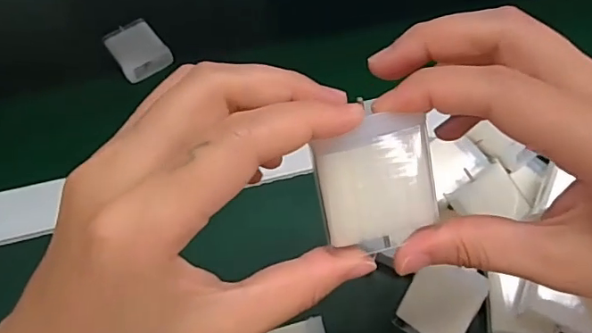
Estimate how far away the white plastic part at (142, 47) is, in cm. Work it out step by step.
Edge pixels: (122, 26), (154, 74)
Physical size ≈ 5.1 cm
Apparent size = √((154 − 122)² + (74 − 26)²) = 58 px
Focal length ≈ 510 px
Depth = focal length × physical size ÷ apparent size = 510 × 5.1 ÷ 58 = 44.8 cm
